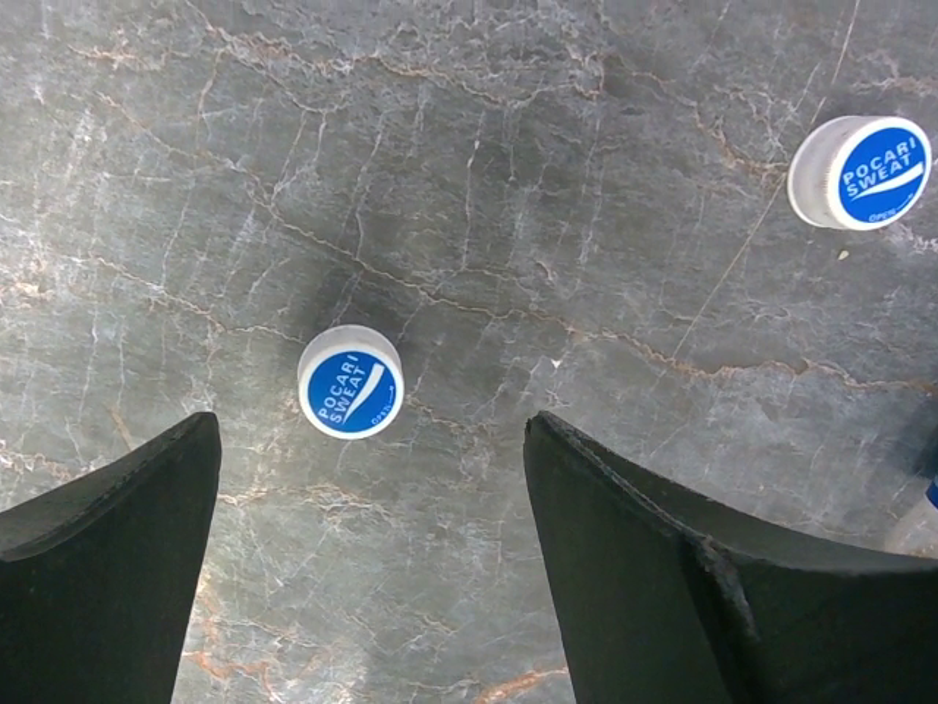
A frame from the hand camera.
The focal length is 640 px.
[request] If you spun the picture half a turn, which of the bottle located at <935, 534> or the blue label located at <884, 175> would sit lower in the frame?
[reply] The blue label
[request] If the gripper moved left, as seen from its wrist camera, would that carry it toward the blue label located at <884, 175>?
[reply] No
